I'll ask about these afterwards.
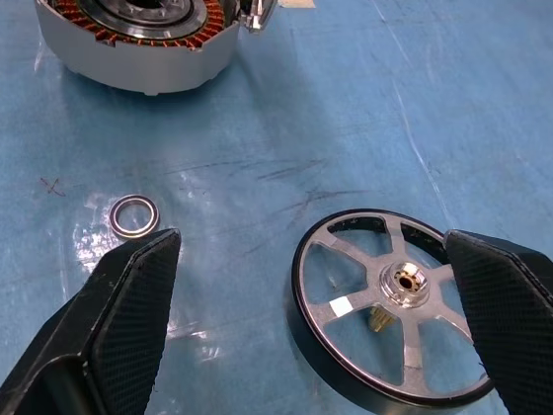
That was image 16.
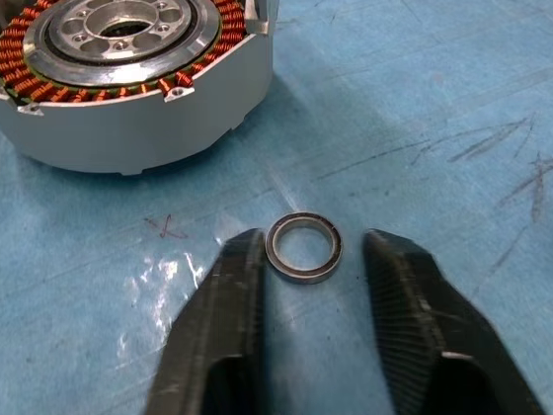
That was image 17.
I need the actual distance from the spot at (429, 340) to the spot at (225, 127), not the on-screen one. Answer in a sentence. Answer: The Euclidean distance from the spot at (429, 340) to the spot at (225, 127) measures 80 mm.
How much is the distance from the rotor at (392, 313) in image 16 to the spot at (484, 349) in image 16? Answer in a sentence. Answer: The real-world distance between the rotor at (392, 313) in image 16 and the spot at (484, 349) in image 16 is approximately 51 mm.
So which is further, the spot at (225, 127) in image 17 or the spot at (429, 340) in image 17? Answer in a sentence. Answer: As for the spot at (225, 127) in image 17 and the spot at (429, 340) in image 17, the farther away is the spot at (225, 127) in image 17.
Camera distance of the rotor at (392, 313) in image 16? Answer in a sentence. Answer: The rotor at (392, 313) in image 16 sits 136 mm from the camera.
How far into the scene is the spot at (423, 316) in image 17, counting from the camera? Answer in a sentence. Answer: The spot at (423, 316) in image 17 has a depth from the camera of 66 mm.
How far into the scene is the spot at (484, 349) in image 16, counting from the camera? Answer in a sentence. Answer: The range from the camera to the spot at (484, 349) in image 16 is 86 mm.
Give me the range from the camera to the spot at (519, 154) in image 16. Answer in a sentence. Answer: The scene depth at the spot at (519, 154) in image 16 is 229 mm.
